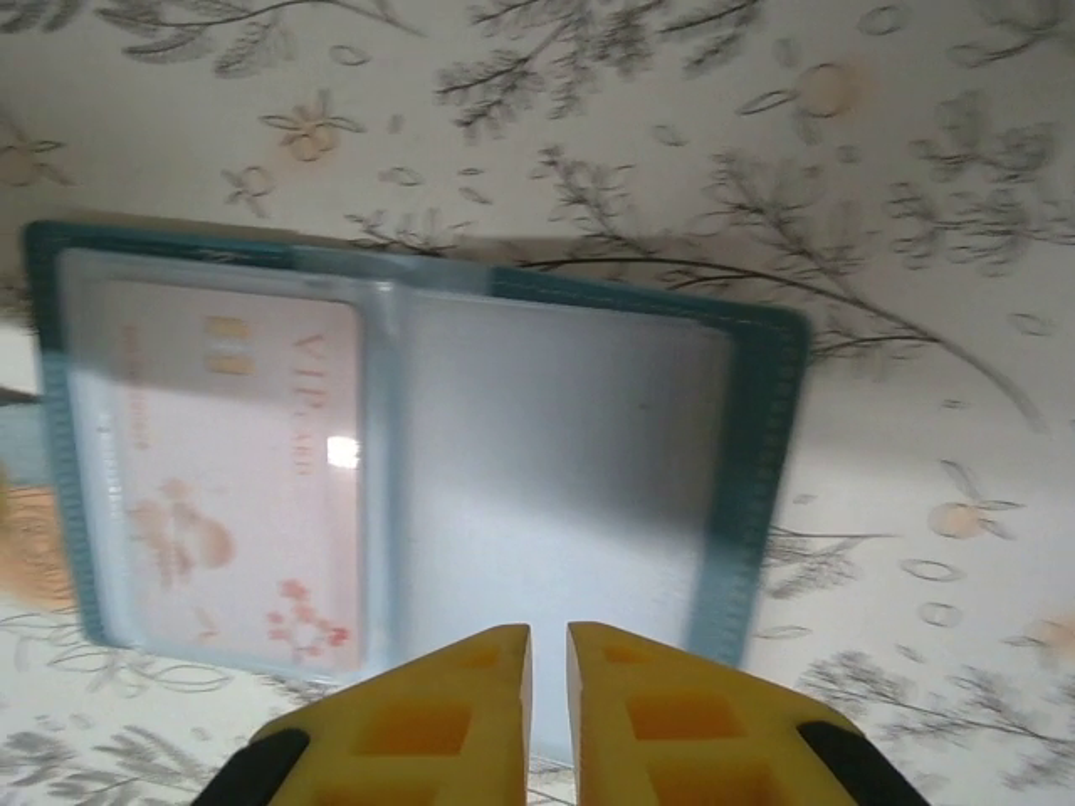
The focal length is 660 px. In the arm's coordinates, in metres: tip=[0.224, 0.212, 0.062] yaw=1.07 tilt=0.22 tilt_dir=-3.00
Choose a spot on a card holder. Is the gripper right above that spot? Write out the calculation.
Card holder: pixel (546, 452)
Going straight down, the gripper lands at: (577, 505)
Offset right in the picture ≈ -0.007 m
Offset up in the picture ≈ 0.012 m
Picture right, in the arm's axes = (cos(yaw), sin(yaw)) = (cos(1.07), sin(1.07)) = (0.480, 0.877)
Picture up, in the arm's axes = (-sin(yaw), cos(yaw)) = (-0.877, 0.480)
Move = offset right × picture right + offset up × picture up = -0.007 × (0.480, 0.877) + 0.012 × (-0.877, 0.480) = (-0.014, 0.000) m
New position = tip + move = (0.224, 0.212) + (-0.014, 0.000) = (0.210, 0.212) m
Distance to move = √((-0.014)² + 0.000²) = 0.014 m
Lined up (within 0.02 m)? 0.014 < 0.02, so yes
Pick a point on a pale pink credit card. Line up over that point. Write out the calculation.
Pale pink credit card: pixel (232, 385)
Going straight down, the gripper lands at: (577, 505)
Offset right in the picture ≈ -0.070 m
Offset up in the picture ≈ 0.029 m
Picture right, in the arm's axes = (cos(yaw), sin(yaw)) = (cos(1.07), sin(1.07)) = (0.480, 0.877)
Picture up, in the arm's axes = (-sin(yaw), cos(yaw)) = (-0.877, 0.480)
Move = offset right × picture right + offset up × picture up = -0.070 × (0.480, 0.877) + 0.029 × (-0.877, 0.480) = (-0.059, -0.047) m
New position = tip + move = (0.224, 0.212) + (-0.059, -0.047) = (0.165, 0.165) m
Distance to move = √((-0.059)² + (-0.047)²) = 0.075 m
Lined up to begin with (within 0.02 m)? 0.075 ≥ 0.02, so no
